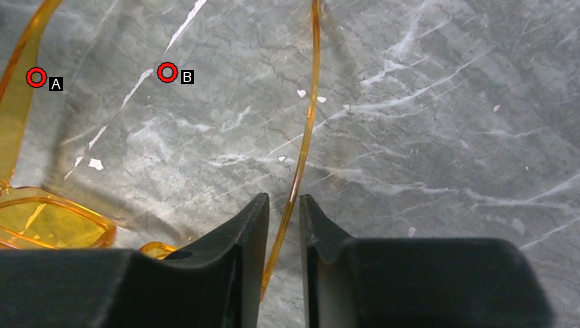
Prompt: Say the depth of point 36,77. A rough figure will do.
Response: 6 in.

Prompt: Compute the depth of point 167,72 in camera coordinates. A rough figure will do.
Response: 6 in.

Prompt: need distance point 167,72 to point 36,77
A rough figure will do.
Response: 3 in.

